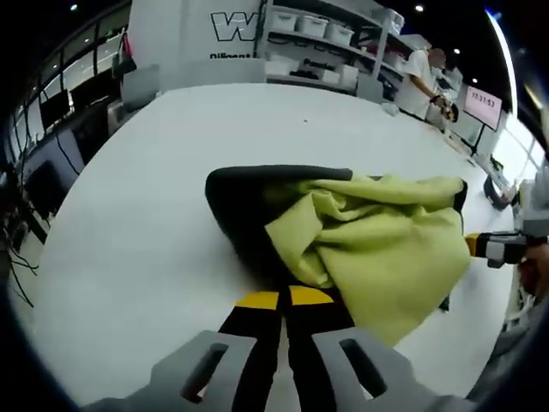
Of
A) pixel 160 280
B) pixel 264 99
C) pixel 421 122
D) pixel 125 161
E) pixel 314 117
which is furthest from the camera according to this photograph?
pixel 421 122

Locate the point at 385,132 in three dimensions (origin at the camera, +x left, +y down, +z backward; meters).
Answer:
(-0.326, -0.223, -0.453)

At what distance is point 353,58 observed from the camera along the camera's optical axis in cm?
200.7

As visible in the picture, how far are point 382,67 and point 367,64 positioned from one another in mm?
368

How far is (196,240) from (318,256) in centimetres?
10.4

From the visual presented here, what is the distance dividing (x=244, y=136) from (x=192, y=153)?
9.4cm

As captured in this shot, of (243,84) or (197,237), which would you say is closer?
(197,237)

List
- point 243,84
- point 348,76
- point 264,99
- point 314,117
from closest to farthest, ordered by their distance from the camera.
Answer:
point 314,117
point 264,99
point 243,84
point 348,76

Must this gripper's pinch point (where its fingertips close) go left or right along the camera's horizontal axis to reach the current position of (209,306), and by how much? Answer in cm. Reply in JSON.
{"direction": "left", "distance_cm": 4.7}

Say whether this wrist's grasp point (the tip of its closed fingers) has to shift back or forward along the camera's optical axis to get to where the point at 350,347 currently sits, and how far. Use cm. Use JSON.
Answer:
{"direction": "back", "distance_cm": 7.4}

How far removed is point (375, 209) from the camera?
144mm

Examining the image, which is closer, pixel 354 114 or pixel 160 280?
pixel 160 280

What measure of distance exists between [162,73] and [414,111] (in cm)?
261.2

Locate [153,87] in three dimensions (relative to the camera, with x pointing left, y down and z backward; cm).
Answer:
(133.4, -126.4, -127.8)

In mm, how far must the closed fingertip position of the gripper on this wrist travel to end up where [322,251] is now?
39

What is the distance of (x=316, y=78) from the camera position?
1.744 metres

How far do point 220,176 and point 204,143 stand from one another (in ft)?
0.618

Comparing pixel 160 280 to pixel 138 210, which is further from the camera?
pixel 138 210

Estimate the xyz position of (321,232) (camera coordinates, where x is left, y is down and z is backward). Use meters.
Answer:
(-0.031, 0.019, -0.129)

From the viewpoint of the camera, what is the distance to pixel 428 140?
1.967 feet

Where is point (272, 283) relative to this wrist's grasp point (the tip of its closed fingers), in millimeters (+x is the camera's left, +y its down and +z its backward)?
(2, 8, -3)

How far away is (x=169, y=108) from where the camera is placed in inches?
16.20

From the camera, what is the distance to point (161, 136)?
278mm

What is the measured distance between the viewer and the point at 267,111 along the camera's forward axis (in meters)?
0.403

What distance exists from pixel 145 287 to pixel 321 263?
0.142 m

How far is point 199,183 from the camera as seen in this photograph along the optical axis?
197mm

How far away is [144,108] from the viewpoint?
435 mm
